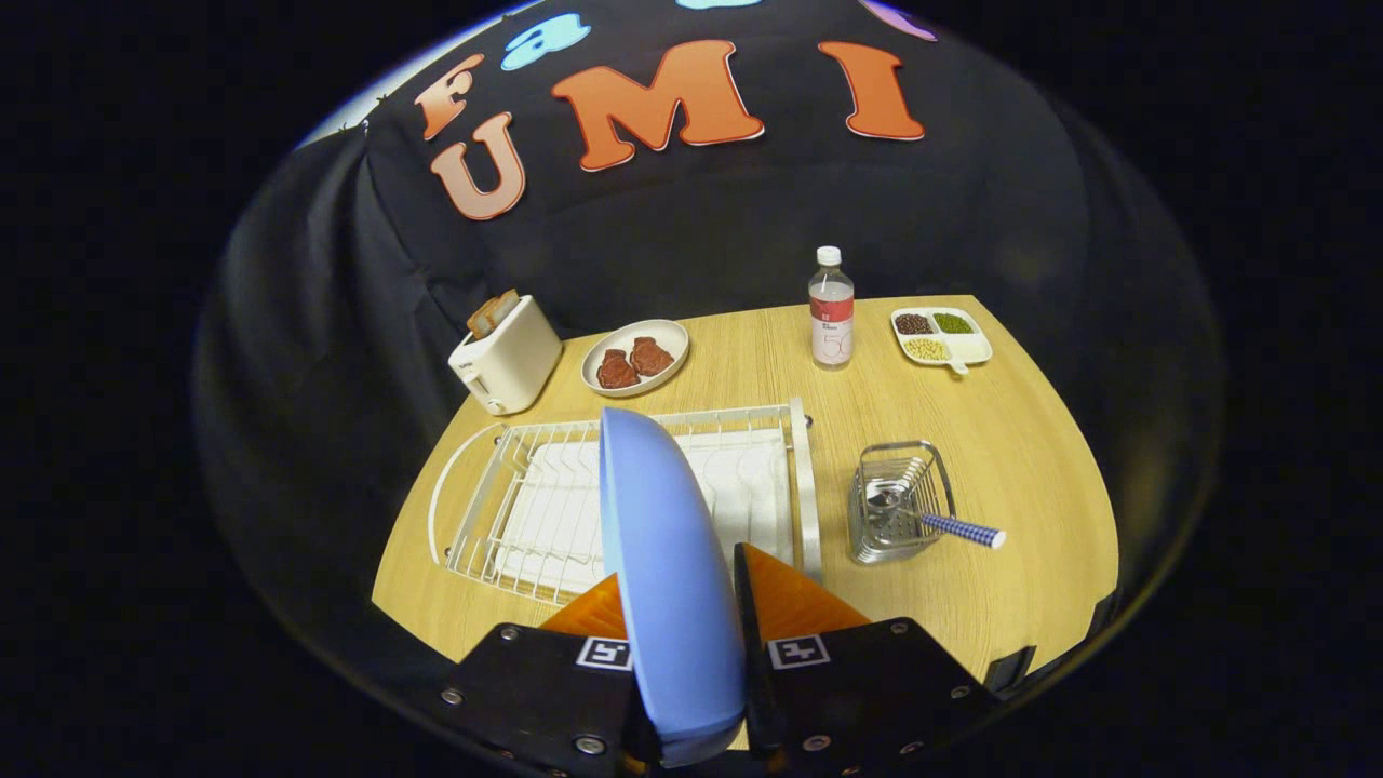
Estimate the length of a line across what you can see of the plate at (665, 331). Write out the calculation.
Physical span ≈ 20.1 cm
Opposite edges: (585, 384), (687, 333)
Span in pixels = √((687 − 585)² + (384 − 333)²) = 114 px
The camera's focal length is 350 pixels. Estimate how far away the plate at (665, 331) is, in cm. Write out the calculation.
Depth = focal length × physical span ÷ span in pixels = 350 × 20.1 ÷ 114 = 61.7 cm
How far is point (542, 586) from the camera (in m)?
0.326
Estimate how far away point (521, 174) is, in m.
0.504
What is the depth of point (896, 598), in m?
0.238
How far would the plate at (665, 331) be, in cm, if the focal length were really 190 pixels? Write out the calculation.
Depth = focal length × physical span ÷ span in pixels = 190 × 20.1 ÷ 114 = 33.5 cm
